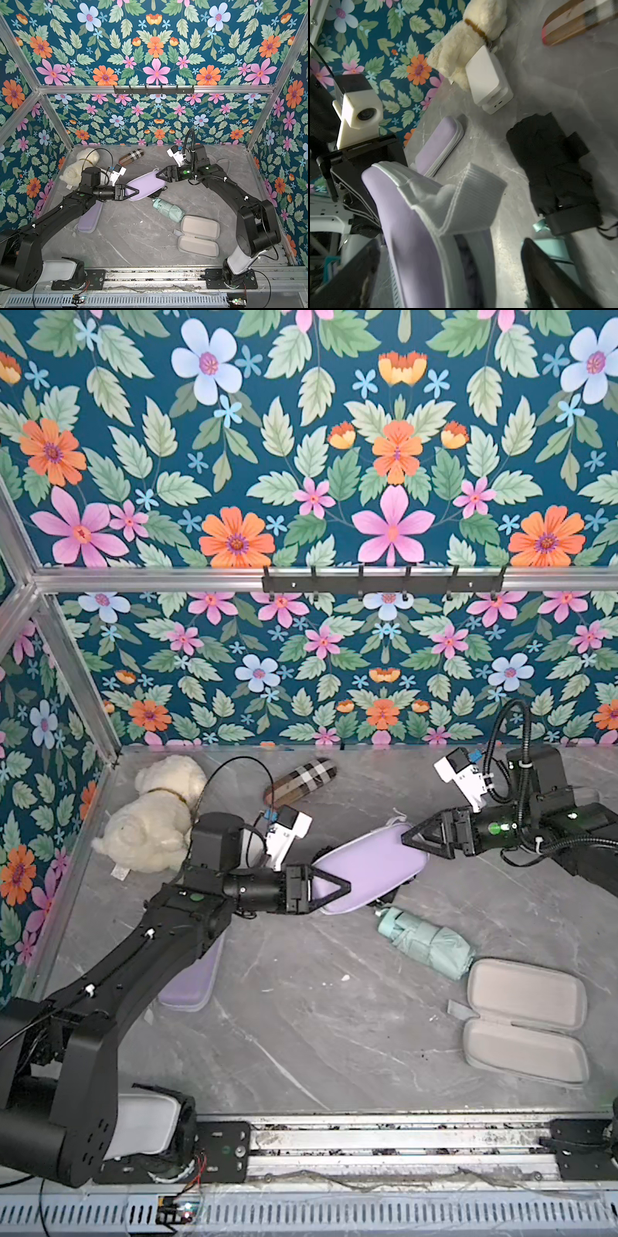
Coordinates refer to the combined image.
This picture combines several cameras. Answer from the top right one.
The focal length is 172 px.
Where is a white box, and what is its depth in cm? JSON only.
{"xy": [487, 77], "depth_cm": 36.6}
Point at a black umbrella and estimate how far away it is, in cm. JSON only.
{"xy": [550, 165], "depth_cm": 22.8}
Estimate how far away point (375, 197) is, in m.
0.129
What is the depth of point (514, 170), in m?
0.314
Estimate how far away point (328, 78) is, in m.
0.549
